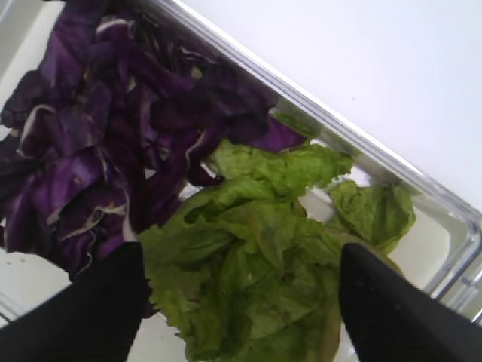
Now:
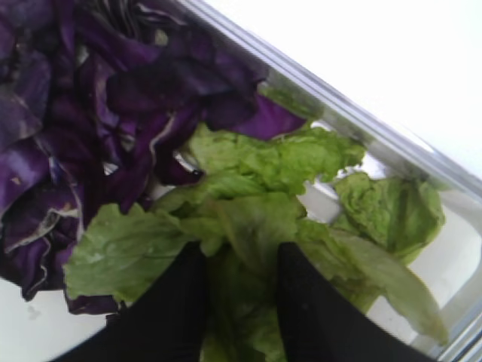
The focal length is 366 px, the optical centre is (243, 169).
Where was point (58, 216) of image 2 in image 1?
[102, 213]
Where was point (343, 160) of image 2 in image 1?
[335, 169]
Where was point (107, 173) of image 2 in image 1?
[146, 177]
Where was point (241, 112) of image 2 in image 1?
[256, 130]
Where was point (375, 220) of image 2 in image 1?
[362, 220]
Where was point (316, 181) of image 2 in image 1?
[314, 186]
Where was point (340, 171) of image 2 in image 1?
[333, 179]
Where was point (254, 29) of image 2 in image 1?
[266, 68]
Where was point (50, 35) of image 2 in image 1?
[110, 68]
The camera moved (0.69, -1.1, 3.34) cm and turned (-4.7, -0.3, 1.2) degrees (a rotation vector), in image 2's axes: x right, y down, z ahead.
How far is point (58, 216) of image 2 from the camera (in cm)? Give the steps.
Match in image 1: (102, 213)
Lens distortion: small
Corrected for the turn = (102, 213) rotated by (4.7, 0.3, -1.2) degrees = (106, 186)
Disparity in x = 106 − 58 = 48 px
Pixels from centre = 106 − 243 = -137 px
Depth = (focal length × move right − pixels from centre × move ahead) ÷ disparity = (366 × 0.69 − (-137) × 3.34) ÷ 48 = (252.54 − (-457.58)) ÷ 48 = 710.12 ÷ 48 = 14.8 cm
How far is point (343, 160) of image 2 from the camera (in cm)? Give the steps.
Match in image 1: (335, 169)
Lens distortion: small
Corrected for the turn = (335, 169) rotated by (4.7, 0.3, -1.2) degrees = (337, 137)
Disparity in y = 137 − 160 = -23 px
Pixels from centre = 137 − 169 = -32 px
Depth = (focal length × move down − pixels from centre × move ahead) ÷ disparity = (366 × (-1.1) − (-32) × 3.34) ÷ (-23) = (-402.6 − (-106.88)) ÷ (-23) = -295.72 ÷ (-23) = 12.9 cm
